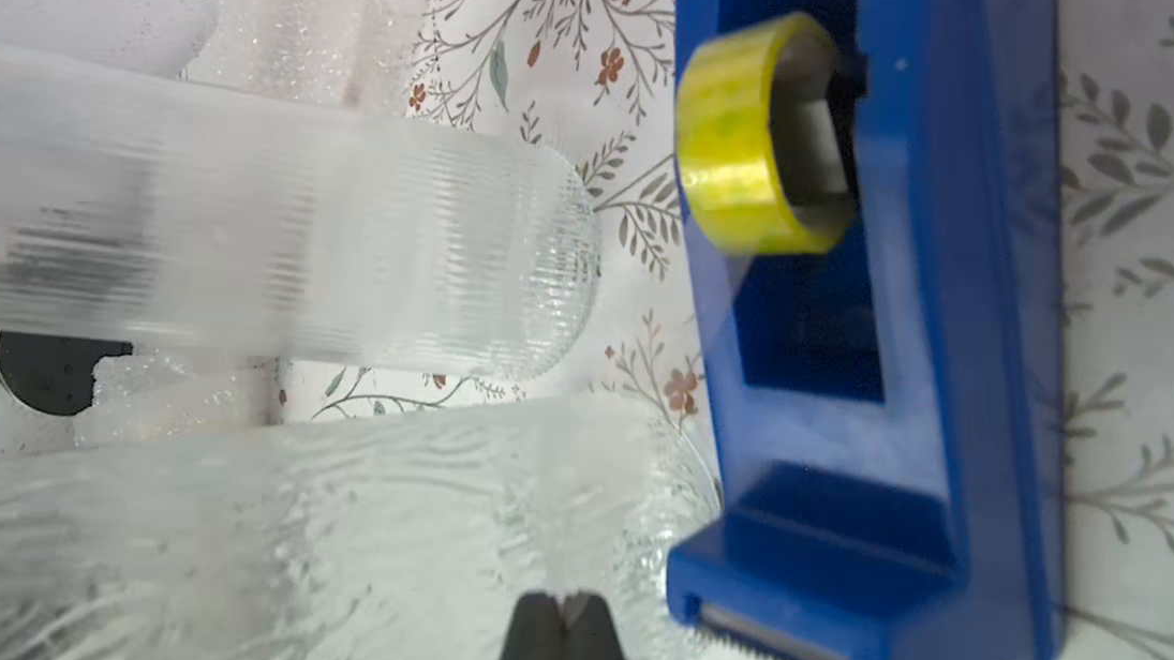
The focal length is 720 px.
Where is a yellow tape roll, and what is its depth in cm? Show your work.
Position in the image: (753, 86)
Edge pixels: (678, 148), (831, 130)
Apparent size = √((831 − 678)² + (148 − 130)²) = 154 px
Actual size ≈ 2.7 cm
Depth = focal length × actual size / apparent size = 720 × 2.7 / 154 = 12.6 cm
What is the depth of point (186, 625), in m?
0.12
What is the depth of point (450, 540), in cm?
16.2
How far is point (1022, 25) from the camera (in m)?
0.14
